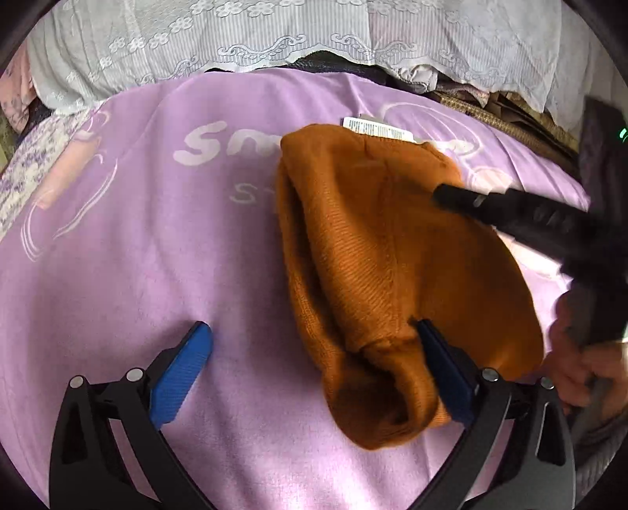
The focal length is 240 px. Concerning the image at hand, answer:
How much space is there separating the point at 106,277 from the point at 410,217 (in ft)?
0.61

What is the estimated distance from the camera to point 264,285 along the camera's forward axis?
128 mm

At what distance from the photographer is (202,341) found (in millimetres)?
99

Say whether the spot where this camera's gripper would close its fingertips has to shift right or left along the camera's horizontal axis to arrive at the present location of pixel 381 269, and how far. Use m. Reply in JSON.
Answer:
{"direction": "right", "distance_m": 0.030}

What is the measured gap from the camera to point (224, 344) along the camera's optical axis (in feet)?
0.35

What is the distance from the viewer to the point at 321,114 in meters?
0.25

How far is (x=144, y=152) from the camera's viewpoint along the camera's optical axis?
179 mm

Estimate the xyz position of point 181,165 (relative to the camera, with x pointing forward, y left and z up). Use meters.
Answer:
(0.169, 0.107, 0.077)

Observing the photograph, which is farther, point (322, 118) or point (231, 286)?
point (322, 118)

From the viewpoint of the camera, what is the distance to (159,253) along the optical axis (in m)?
0.13

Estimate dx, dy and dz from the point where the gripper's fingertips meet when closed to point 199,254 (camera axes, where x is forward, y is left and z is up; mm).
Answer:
(0, 65, 37)

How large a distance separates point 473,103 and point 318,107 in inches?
17.40

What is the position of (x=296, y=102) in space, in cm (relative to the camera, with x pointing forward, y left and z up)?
(24.7, 1.7, 18.6)

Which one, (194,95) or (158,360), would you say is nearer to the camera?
(158,360)

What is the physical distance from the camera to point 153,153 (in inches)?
6.99

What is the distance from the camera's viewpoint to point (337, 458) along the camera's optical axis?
8.4 centimetres

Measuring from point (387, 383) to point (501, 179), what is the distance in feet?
0.98

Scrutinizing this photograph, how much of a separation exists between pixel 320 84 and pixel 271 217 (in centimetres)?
27.6

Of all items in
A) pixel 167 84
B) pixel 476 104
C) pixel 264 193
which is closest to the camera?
pixel 264 193

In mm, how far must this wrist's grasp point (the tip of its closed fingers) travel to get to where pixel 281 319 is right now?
19

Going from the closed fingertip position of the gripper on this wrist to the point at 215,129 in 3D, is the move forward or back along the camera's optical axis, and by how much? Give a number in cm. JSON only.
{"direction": "forward", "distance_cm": 6.9}

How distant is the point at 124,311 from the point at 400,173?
0.585 ft

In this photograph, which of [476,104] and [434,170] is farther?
[476,104]

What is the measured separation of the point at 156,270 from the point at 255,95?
243 mm

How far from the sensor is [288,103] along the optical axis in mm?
243

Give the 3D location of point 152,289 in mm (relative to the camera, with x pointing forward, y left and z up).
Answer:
(115, 89, -17)

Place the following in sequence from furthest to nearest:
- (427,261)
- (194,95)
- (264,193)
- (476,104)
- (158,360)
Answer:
(476,104), (194,95), (264,193), (427,261), (158,360)
